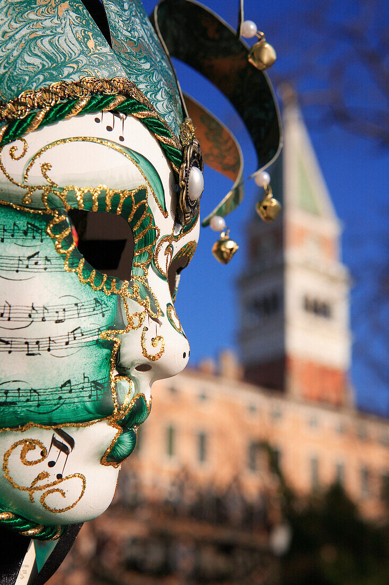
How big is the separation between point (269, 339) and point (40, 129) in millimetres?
28760

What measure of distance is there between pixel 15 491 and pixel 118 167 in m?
0.55

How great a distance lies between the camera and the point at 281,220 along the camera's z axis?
92.6 ft

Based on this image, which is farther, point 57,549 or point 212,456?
point 212,456

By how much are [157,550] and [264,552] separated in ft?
7.45

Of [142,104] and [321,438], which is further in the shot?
[321,438]

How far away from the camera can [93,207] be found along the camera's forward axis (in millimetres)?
1149

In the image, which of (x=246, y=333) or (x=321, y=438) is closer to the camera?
(x=321, y=438)

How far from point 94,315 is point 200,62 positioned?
2.78 feet

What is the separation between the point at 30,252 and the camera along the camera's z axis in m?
1.12

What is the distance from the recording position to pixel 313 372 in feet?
94.9

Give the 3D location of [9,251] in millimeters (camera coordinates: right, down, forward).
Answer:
(-297, -65, 1107)

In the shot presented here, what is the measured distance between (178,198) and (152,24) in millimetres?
509

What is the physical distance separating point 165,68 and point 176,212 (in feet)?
1.08

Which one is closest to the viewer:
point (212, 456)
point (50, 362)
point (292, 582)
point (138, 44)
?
point (50, 362)

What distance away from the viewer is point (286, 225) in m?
29.4

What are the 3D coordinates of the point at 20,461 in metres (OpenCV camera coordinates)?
(-0.27, 0.26, 1.07)

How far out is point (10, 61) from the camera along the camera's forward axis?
117 centimetres

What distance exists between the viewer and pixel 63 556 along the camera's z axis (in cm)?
130

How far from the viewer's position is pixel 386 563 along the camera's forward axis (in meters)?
10.7

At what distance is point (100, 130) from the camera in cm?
117

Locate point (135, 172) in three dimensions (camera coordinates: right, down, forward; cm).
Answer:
(-10, -21, 118)

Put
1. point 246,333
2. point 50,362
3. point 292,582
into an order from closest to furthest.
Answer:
1. point 50,362
2. point 292,582
3. point 246,333
